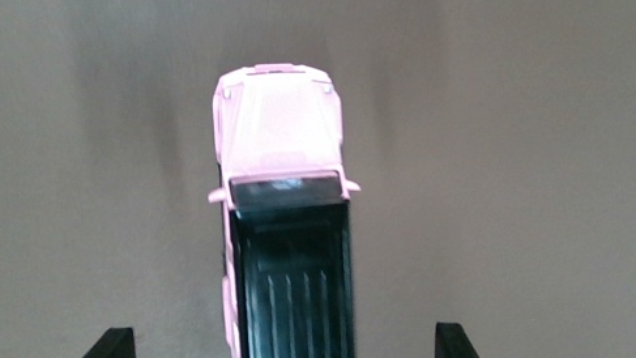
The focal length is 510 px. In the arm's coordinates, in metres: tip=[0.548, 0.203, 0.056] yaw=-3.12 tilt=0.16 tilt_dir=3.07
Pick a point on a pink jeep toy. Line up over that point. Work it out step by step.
Pink jeep toy: pixel (285, 190)
Where the gripper would land: (288, 335)
Error right in the image ≈ 0.000 m
Error up in the image ≈ 0.050 m
Image right, in the arm's axes = (cos(yaw), sin(yaw)) = (cos(-3.12), sin(-3.12)) = (-1.000, -0.022)
Image up, in the arm's axes = (-sin(yaw), cos(yaw)) = (0.022, -1.000)
Move = error right · image right + error up · image up = 0.000 · (-1.000, -0.022) + 0.050 · (0.022, -1.000) = (0.001, -0.050) m
Target = tip + move = (0.548, 0.203) + (0.001, -0.050) = (0.549, 0.153) m
Distance to move = √(0.001² + (-0.050)²) = 0.050 m
Lined up before the move (within 0.02 m)? 0.050 ≥ 0.02, so no
